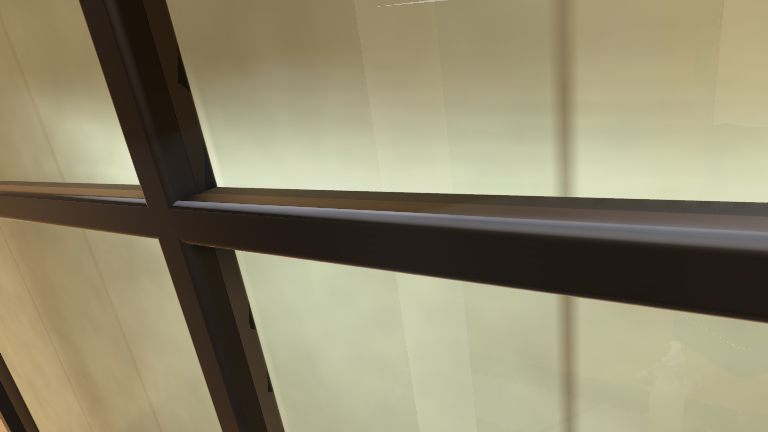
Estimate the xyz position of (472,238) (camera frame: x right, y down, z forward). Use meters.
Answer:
(0.029, 0.007, 0.149)

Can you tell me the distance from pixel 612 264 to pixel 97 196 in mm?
288

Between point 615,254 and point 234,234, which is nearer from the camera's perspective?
point 615,254

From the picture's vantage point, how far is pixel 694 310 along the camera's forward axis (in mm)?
122

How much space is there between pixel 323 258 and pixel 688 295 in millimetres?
127

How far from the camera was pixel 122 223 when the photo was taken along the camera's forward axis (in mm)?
269

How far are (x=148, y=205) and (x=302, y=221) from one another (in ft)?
0.366

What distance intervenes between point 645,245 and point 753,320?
31 millimetres

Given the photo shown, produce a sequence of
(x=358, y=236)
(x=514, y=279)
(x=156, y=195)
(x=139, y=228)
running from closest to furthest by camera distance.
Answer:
1. (x=514, y=279)
2. (x=358, y=236)
3. (x=156, y=195)
4. (x=139, y=228)

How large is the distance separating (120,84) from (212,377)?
17.5 centimetres

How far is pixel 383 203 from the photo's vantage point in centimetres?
17.9

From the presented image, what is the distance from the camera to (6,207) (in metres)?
0.359

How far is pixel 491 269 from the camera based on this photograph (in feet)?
0.490

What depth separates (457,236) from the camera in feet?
0.498

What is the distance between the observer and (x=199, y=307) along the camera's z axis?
0.257 meters

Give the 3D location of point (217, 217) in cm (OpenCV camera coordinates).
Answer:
(-8.0, 0.1, 21.8)

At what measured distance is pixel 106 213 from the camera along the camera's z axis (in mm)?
275

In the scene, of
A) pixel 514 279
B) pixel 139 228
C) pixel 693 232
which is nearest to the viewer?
pixel 693 232

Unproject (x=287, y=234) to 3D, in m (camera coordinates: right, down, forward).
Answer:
(-0.042, 0.008, 0.196)

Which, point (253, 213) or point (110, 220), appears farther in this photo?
point (110, 220)

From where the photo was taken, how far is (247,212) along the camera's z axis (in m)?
0.206
